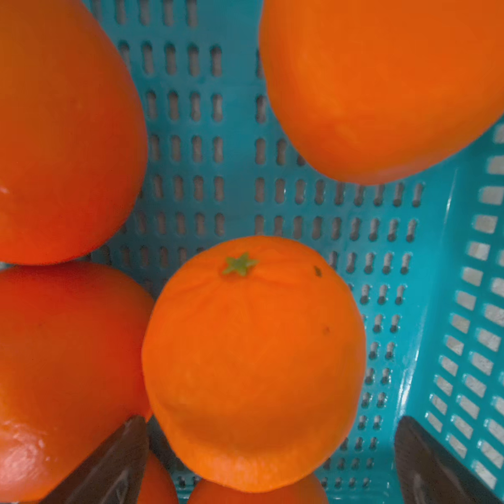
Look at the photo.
Find the gripper-frame vertical offset from the pointing axis to the orange. Give it in metres.
=> 0.032 metres up
What side-to-side motion aligns the claw with the orange (metres)?
=> 0.006 metres to the left
